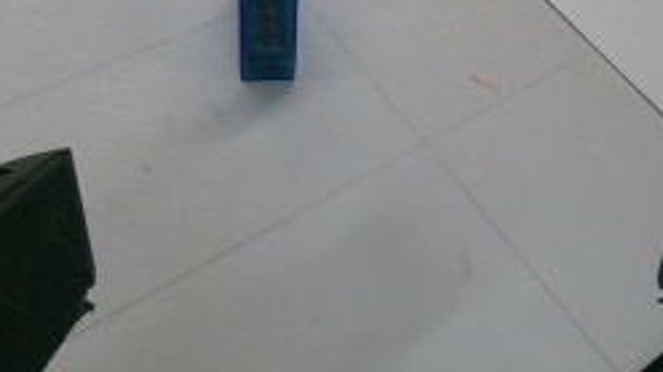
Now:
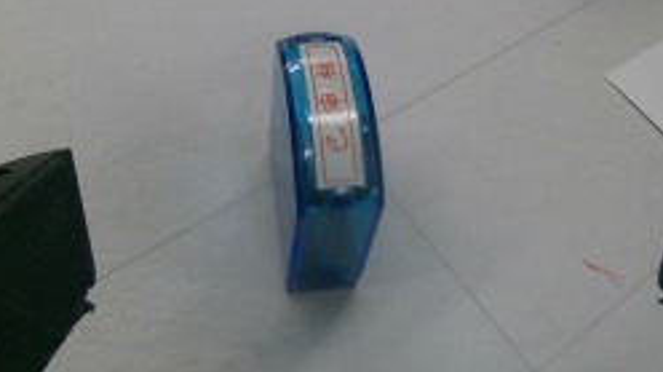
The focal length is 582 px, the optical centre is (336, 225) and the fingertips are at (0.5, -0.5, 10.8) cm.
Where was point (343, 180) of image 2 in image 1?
out of view
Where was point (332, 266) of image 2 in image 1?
[272, 54]
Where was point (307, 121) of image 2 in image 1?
out of view
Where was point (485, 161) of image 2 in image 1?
[401, 9]
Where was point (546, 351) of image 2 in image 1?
[435, 130]
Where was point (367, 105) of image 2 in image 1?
out of view
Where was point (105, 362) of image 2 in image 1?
[105, 114]
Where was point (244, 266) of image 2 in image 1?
[212, 63]
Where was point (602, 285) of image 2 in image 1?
[484, 92]
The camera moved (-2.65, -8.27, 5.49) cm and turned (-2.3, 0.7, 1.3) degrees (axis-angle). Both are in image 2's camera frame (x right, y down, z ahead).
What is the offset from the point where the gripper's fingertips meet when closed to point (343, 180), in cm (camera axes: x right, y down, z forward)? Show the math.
Match in image 1: out of view, so can't triangulate
Estimated depth ≈ 12.2 cm
Right of the camera = (x − centre x) × depth ÷ focal length = (343 − 336) × 12.2 ÷ 582 = 0.1 cm
Down from the camera = (y − centre y) × depth ÷ focal length = (180 − 225) × 12.2 ÷ 582 = -0.9 cm
Offset = (right, down, depth) − fingertips = (0.1, -0.9, 12.2) − (0.5, -0.5, 10.8) = (-0.4, -0.4, 1.4) cm
Between the fingers? no
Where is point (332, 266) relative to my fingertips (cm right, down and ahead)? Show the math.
Match in image 1: (272, 54)
Lens distortion: small
Without the rotation = (272, 54) rotated by (2.3, -0.7, -1.3) degrees = (260, 30)
Shift in y = 30 − 266 = -236 px
Pixels from centre = 30 − 225 = -195 px
Depth = (focal length × move down − pixels from centre × move ahead) ÷ shift = (582 × (-8.27) − (-195) × 5.49) ÷ (-236) = (-4813.14 − (-1070.55)) ÷ (-236) = -3742.59 ÷ (-236) = 15.9 cm
Right of the camera = (x − centre x) × depth ÷ focal length = (332 − 336) × 15.9 ÷ 582 = -0.1 cm
Down from the camera = (y − centre y) × depth ÷ focal length = (266 − 225) × 15.9 ÷ 582 = 1.1 cm
Offset = (right, down, depth) − fingertips = (-0.1, 1.1, 15.9) − (0.5, -0.5, 10.8) = (-0.6, 1.6, 5.1) cm
Between the fingers? no
